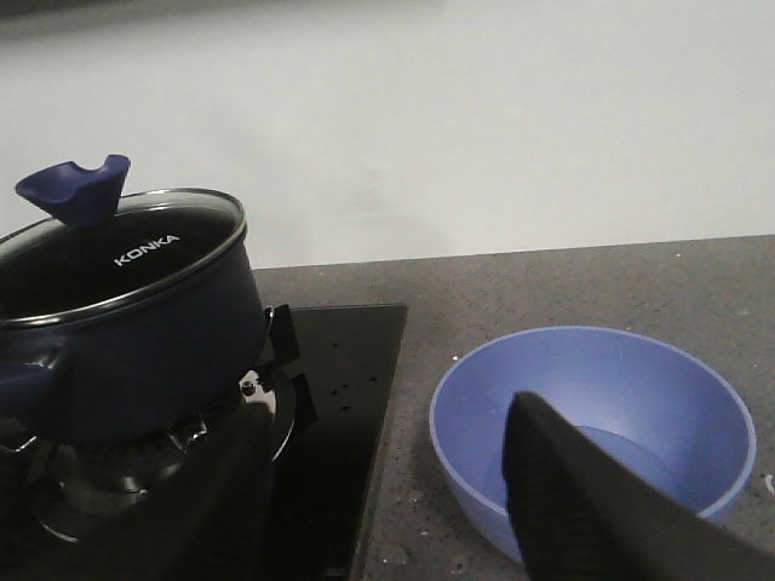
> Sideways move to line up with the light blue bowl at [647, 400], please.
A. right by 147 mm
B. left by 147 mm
A
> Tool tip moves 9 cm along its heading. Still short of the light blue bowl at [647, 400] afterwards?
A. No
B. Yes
B
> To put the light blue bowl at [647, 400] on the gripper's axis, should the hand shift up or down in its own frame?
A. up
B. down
B
